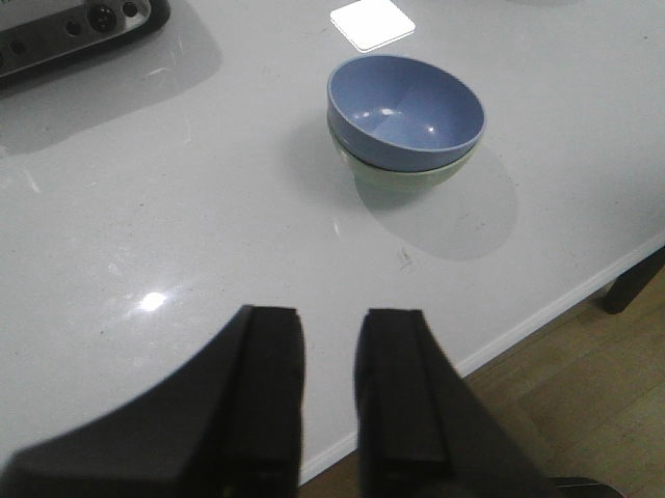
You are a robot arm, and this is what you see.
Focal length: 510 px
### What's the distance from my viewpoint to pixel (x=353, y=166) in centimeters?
The photo places pixel (x=353, y=166) at a depth of 41.9 centimetres.

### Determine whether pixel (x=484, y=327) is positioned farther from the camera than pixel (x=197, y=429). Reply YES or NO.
YES

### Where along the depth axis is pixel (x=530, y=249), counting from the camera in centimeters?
The range from the camera to pixel (x=530, y=249) is 42.4 centimetres.

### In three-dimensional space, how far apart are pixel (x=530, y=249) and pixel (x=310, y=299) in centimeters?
distance from pixel (x=530, y=249) to pixel (x=310, y=299) is roughly 18.7 centimetres

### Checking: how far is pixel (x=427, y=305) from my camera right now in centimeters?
The z-distance from the camera to pixel (x=427, y=305) is 39.8 centimetres.

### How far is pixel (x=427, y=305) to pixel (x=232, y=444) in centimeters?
The Euclidean distance from pixel (x=427, y=305) to pixel (x=232, y=444) measures 33.5 centimetres.

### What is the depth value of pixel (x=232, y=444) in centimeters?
The distance between the lens and pixel (x=232, y=444) is 7.6 centimetres.

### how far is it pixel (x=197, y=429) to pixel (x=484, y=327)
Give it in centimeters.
In the real scene, pixel (x=197, y=429) and pixel (x=484, y=327) are separated by 34.7 centimetres, point to point.

